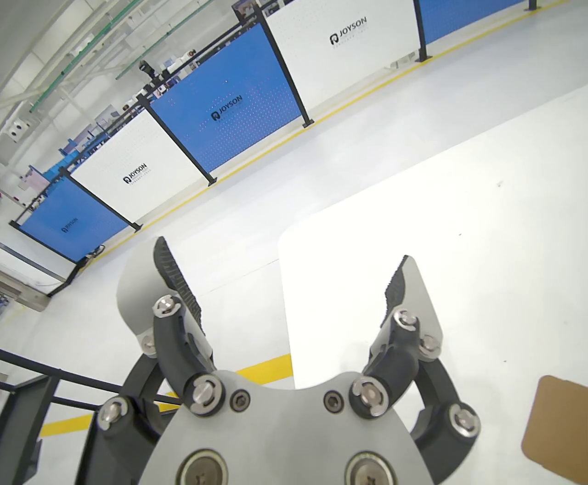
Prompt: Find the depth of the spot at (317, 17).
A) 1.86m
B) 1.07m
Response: A)

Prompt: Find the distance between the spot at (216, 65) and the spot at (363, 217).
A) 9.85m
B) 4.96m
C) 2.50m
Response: C)

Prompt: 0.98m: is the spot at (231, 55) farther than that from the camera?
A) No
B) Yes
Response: B)

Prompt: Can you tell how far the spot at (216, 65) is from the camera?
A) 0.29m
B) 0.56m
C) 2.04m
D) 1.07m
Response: C)

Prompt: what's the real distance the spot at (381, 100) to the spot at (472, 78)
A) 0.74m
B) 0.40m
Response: A)

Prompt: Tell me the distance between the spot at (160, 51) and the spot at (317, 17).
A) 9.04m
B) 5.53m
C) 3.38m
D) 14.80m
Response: C)

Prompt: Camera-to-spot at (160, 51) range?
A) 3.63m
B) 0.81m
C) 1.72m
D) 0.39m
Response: A)

